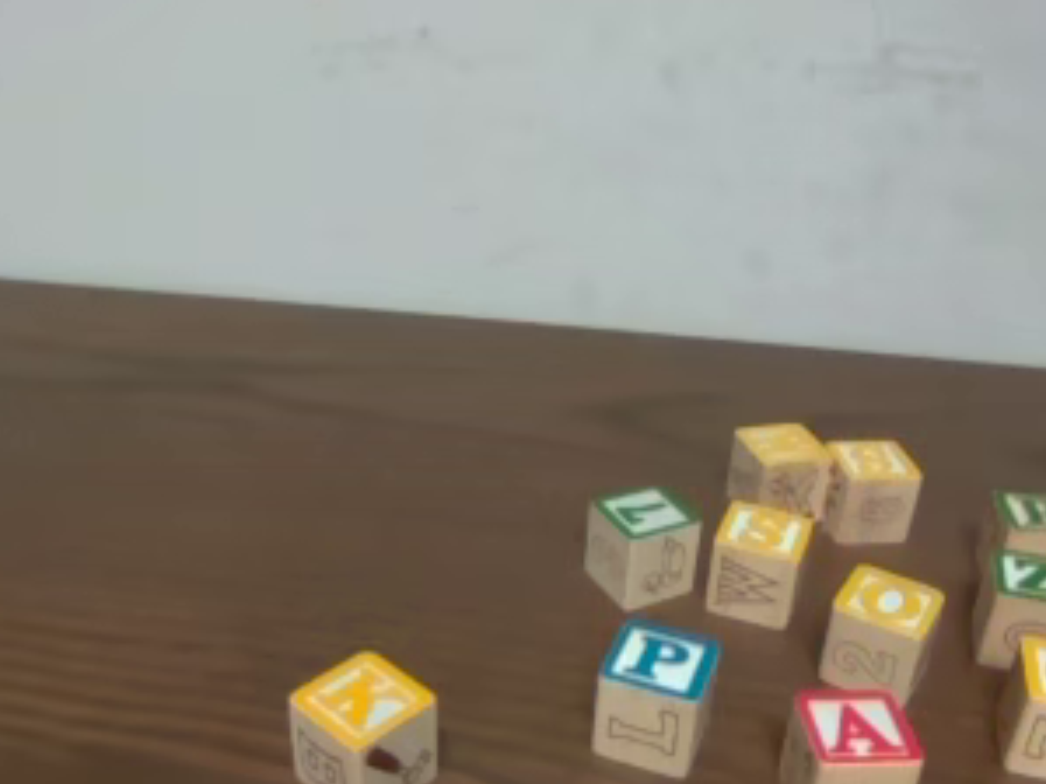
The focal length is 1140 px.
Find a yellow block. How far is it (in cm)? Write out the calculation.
Position in the image: (362, 698)
Opposite edges: (321, 723), (405, 673)
Apparent span = sqrt((405 - 321)**2 + (723 - 673)**2) = 98 px
Real span ~ 2.8 cm
Distance = focal length * real span / apparent span = 1140 * 2.8 / 98 = 32.6 cm
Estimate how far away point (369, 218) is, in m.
0.606
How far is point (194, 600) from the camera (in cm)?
39.5
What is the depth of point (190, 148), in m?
0.598
